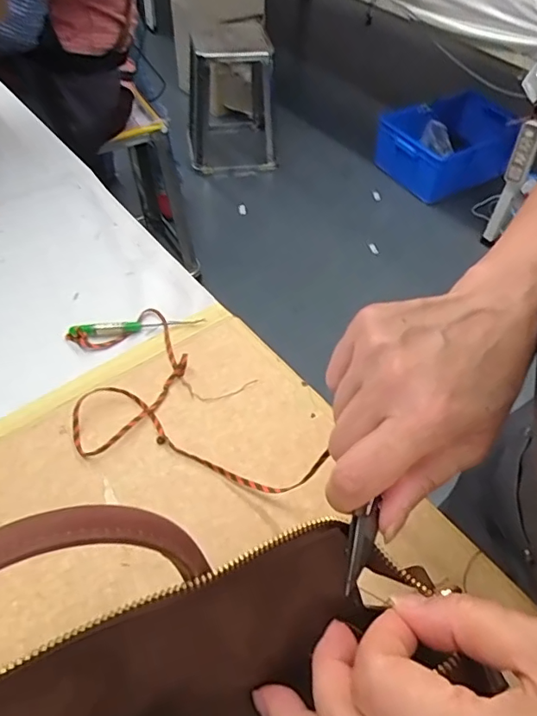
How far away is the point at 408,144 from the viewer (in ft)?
6.089

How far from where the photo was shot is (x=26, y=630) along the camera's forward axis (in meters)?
0.353

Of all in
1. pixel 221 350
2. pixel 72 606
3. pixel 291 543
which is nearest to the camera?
pixel 291 543

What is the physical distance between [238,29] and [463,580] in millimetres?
2076

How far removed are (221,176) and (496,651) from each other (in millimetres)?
1994

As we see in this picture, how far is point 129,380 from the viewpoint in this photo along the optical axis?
1.563 ft

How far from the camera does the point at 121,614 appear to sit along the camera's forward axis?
0.180 meters

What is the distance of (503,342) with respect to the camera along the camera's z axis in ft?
0.807

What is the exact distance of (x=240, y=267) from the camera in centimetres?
172.6

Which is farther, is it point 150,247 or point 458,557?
point 150,247

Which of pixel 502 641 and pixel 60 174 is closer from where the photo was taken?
pixel 502 641

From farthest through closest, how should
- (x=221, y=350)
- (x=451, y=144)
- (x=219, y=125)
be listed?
1. (x=219, y=125)
2. (x=451, y=144)
3. (x=221, y=350)

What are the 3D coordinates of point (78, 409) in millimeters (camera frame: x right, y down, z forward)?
(-163, 44, 450)

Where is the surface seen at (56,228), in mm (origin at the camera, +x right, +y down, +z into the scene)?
(-246, -151, 610)

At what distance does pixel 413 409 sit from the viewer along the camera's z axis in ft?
0.721

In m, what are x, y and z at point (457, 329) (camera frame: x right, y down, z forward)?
(0.089, -0.013, 0.248)

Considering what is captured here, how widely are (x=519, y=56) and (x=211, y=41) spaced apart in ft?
3.267

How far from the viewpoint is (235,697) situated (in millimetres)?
211

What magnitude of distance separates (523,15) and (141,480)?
155.0cm

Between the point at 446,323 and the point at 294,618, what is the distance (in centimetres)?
14.8

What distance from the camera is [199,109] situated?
79.66 inches

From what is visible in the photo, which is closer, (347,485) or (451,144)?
(347,485)

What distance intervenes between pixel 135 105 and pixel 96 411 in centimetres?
102.7
